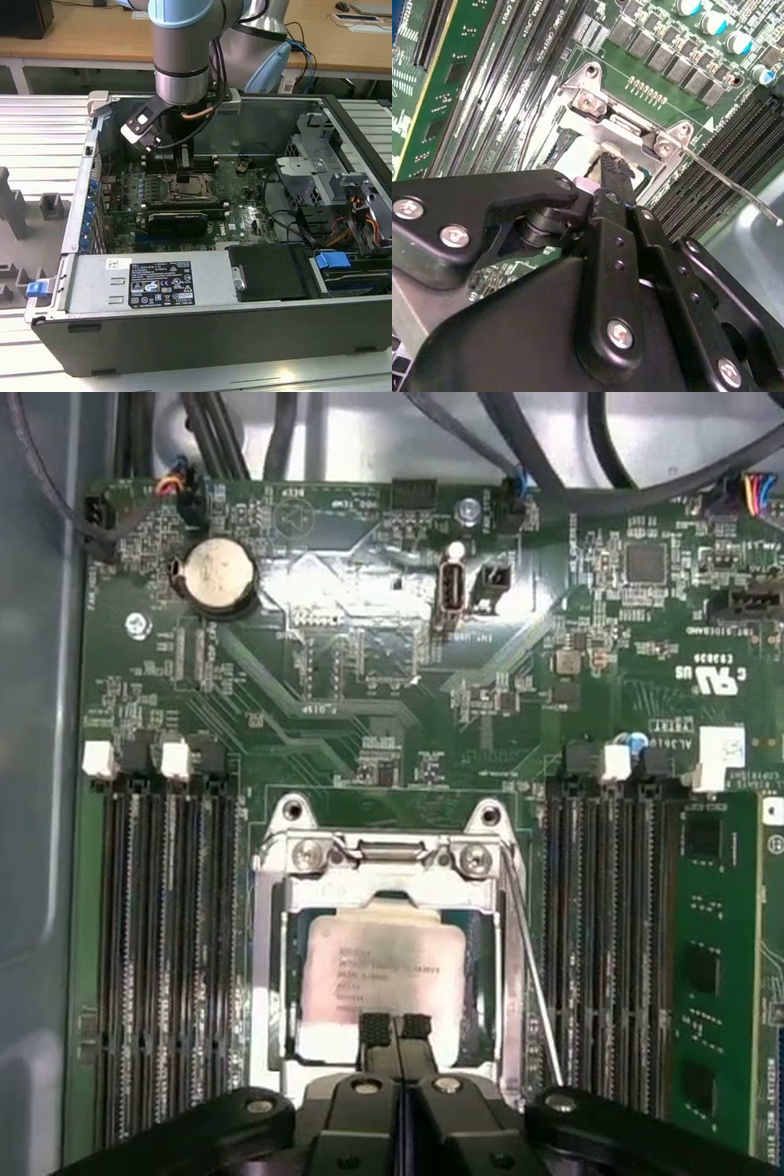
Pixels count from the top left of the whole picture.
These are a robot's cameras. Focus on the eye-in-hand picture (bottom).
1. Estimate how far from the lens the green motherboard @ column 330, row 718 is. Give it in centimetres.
The camera is 18.5 cm from the green motherboard @ column 330, row 718.
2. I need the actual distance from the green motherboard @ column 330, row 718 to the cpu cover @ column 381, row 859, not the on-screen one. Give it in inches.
Close to 1.7 in.
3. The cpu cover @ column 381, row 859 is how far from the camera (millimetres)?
The camera is 178 mm from the cpu cover @ column 381, row 859.
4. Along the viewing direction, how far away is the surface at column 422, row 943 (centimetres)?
The depth is 17.5 cm.
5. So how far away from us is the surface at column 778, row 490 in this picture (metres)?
Maybe 0.205 m.
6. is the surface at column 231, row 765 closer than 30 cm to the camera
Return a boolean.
True
